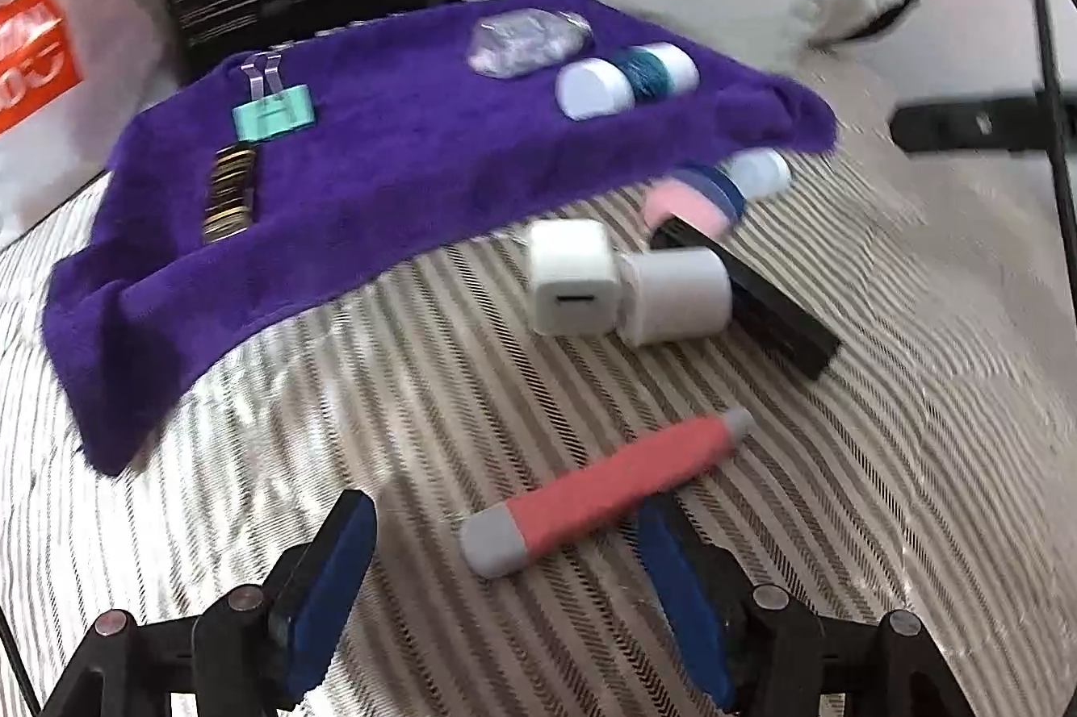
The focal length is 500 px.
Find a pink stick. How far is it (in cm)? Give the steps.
Pixel: (596, 498)
Edges: (596, 461), (621, 516)
Apparent span = √((621 − 596)² + (516 − 461)²) = 60 px
Physical span ≈ 1.5 cm
Distance from the camera = focal length × physical span / apparent span = 500 × 1.5 / 60 = 12.5 cm
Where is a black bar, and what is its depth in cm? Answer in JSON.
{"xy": [766, 313], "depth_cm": 14.5}
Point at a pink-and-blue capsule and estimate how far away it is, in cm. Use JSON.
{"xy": [692, 199], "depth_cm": 17.5}
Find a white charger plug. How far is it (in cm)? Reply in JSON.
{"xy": [572, 276], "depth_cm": 14.4}
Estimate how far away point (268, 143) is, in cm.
23.1
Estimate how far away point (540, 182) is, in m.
0.180
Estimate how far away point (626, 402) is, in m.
0.147
